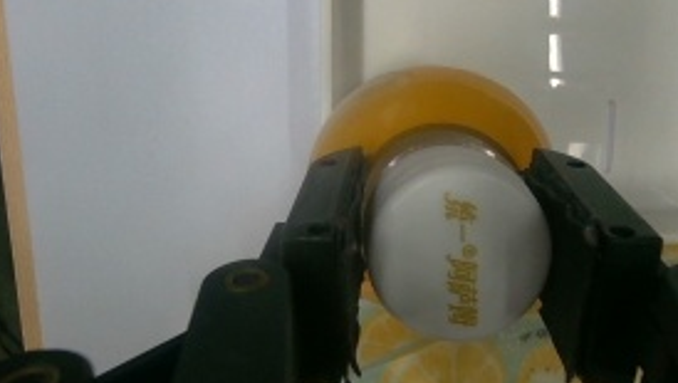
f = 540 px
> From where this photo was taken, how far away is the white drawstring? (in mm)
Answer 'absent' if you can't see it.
absent
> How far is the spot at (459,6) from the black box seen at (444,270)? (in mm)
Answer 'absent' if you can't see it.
absent
